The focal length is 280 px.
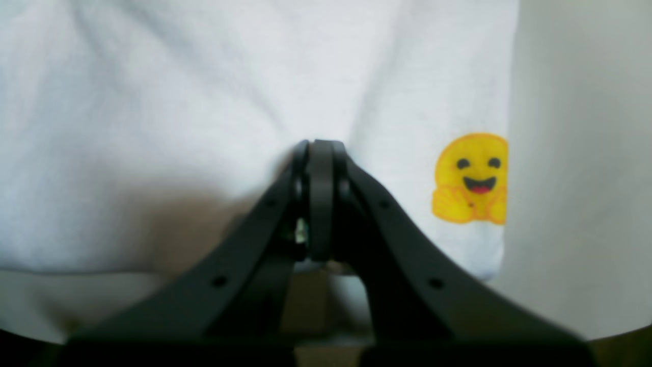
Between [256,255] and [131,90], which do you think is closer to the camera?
[256,255]

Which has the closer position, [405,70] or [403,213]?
[403,213]

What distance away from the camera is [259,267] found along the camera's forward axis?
64mm

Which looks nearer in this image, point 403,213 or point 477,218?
point 403,213

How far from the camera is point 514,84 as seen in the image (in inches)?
5.24

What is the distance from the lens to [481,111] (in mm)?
131

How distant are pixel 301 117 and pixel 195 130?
0.05 metres

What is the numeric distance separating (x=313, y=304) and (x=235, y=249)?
8.6 cm

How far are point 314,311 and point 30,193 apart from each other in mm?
140

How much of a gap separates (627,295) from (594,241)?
0.04m

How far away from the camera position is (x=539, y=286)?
0.14 m

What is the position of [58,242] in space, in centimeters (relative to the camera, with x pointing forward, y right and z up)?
(12.4, -12.1, -2.6)

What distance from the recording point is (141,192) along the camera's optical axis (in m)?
0.13

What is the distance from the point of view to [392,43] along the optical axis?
4.99 inches

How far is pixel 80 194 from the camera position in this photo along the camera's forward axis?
12.4 cm

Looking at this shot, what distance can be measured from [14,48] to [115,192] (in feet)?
0.25

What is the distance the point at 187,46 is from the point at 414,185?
0.12 m

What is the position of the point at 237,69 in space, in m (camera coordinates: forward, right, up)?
(0.123, -0.039, 0.050)

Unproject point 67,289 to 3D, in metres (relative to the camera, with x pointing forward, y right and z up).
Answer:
(0.134, -0.126, -0.051)

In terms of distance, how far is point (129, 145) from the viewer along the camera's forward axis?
12.4cm

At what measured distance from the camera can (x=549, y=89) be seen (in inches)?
5.28
